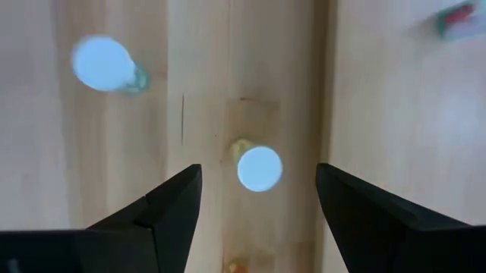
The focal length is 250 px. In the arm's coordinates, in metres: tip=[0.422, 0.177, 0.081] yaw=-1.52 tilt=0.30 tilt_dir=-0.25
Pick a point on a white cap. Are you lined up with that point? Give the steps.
White cap: at (260, 167)
Spot straight below the gripper: (258, 167)
Error right in the picture ≈ 0.001 m
Error up in the picture ≈ 0.000 m
Picture right, in the arm's axes = (cos(yaw), sin(yaw)) = (cos(-1.52), sin(-1.52)) = (0.051, -0.999)
Picture up, in the arm's axes = (-sin(yaw), cos(yaw)) = (0.999, 0.051)
Move = error right × picture right + error up × picture up = 0.001 × (0.051, -0.999) + 0.000 × (0.999, 0.051) = (0.000, -0.001) m
Goal = tip + move = (0.422, 0.177) + (0.000, -0.001) = (0.422, 0.176) m
Length of the move = √(0.000² + (-0.001)²) = 0.001 m
Lined up (within 0.02 m)? 0.001 < 0.02, so yes
